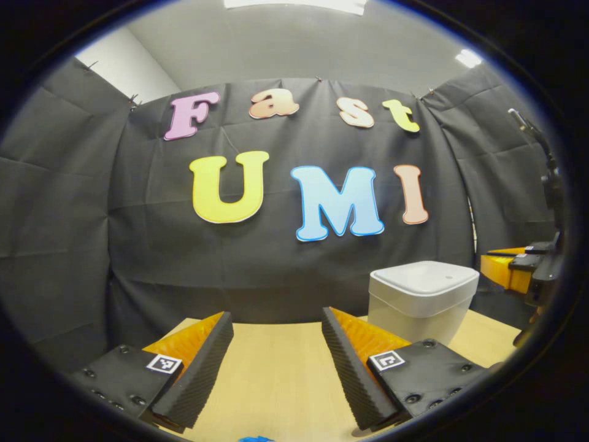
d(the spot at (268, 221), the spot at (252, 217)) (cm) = 6.5
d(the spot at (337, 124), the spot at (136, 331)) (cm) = 161.9
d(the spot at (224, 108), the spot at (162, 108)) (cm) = 41.1
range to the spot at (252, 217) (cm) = 75.0
